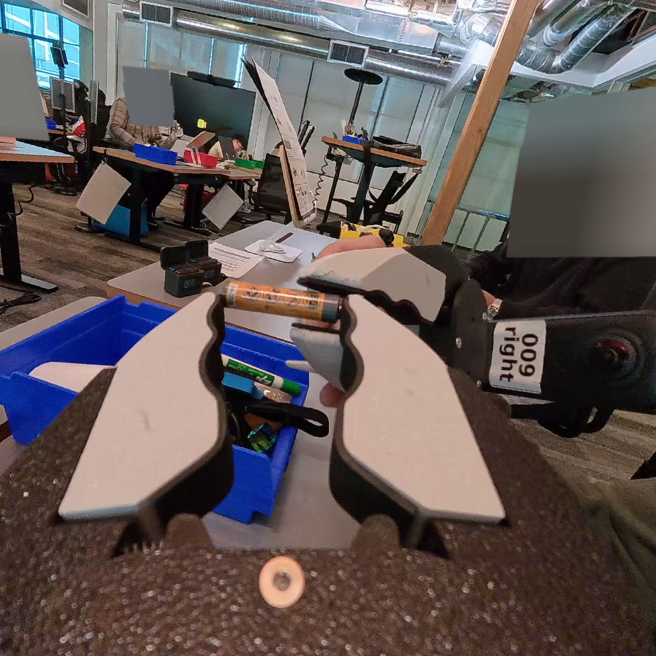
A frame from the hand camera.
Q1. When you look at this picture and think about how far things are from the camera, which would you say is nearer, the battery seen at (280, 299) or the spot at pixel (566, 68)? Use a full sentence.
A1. For the battery seen at (280, 299) versus the spot at pixel (566, 68), closer to the camera is the battery seen at (280, 299).

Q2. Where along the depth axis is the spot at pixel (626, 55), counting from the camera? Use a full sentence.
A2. The estimated depth of the spot at pixel (626, 55) from the camera is 4.03 metres.

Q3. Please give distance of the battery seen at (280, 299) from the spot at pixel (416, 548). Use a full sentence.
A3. Measured in 3D, the distance from the battery seen at (280, 299) to the spot at pixel (416, 548) is 0.09 metres.

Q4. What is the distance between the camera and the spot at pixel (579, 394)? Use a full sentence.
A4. From the lens, the spot at pixel (579, 394) is about 0.19 metres away.

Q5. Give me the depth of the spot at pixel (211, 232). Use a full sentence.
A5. The camera is separated from the spot at pixel (211, 232) by 4.26 metres.

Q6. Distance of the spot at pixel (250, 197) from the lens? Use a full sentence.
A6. The camera is separated from the spot at pixel (250, 197) by 4.87 metres.

